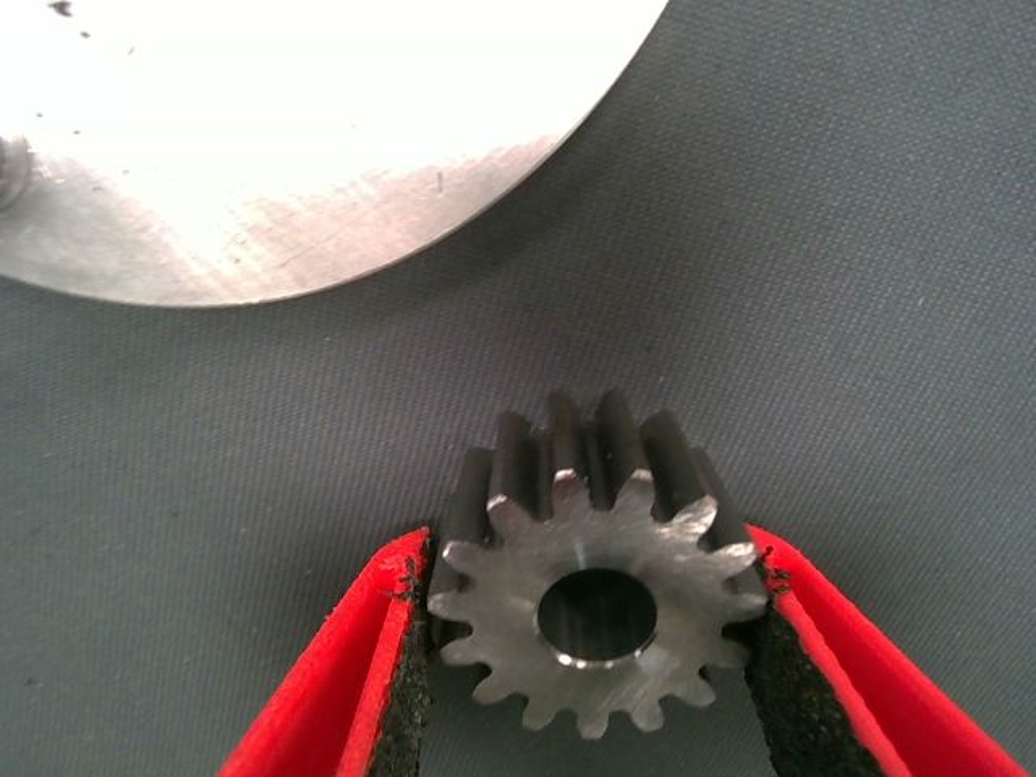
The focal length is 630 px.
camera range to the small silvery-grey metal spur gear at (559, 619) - 8 cm
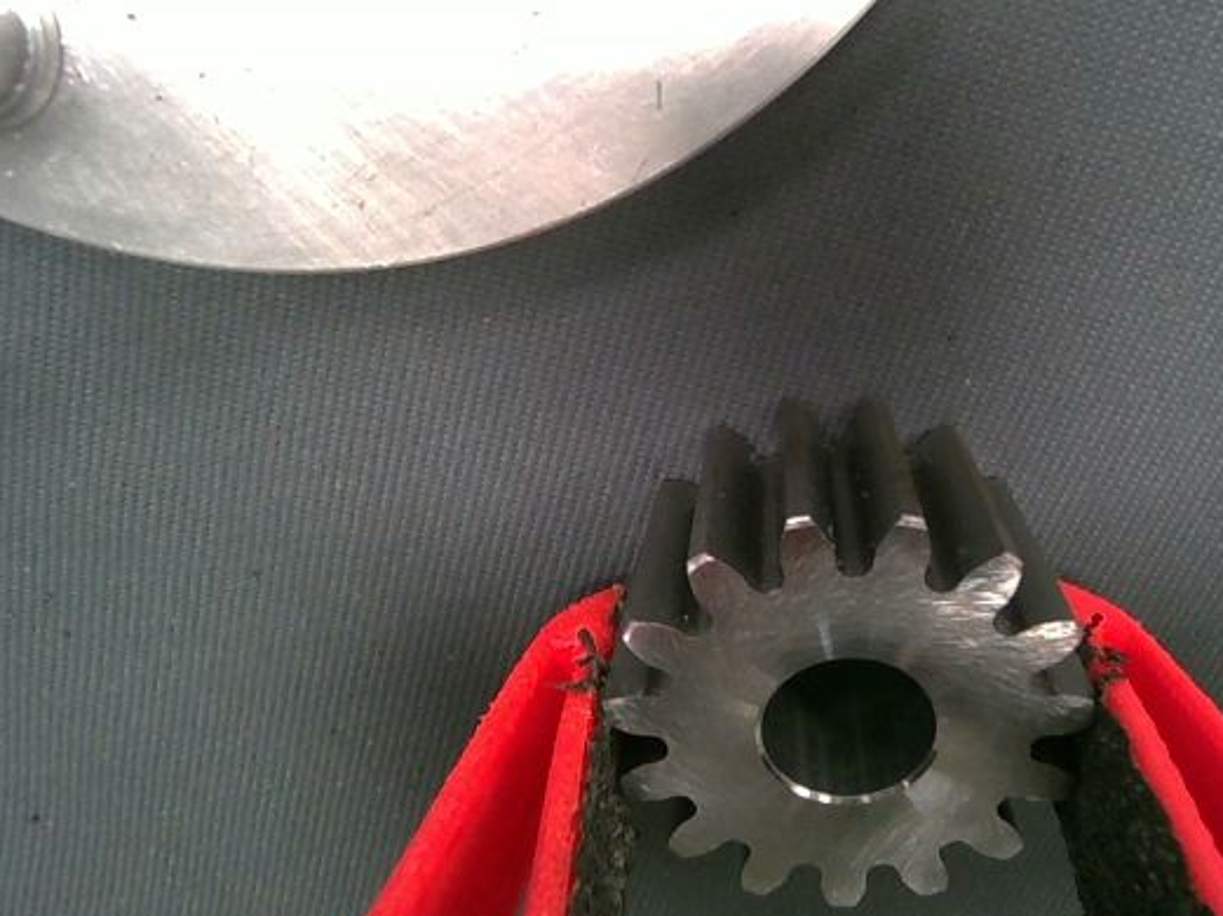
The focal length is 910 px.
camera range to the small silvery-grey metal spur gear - 8 cm
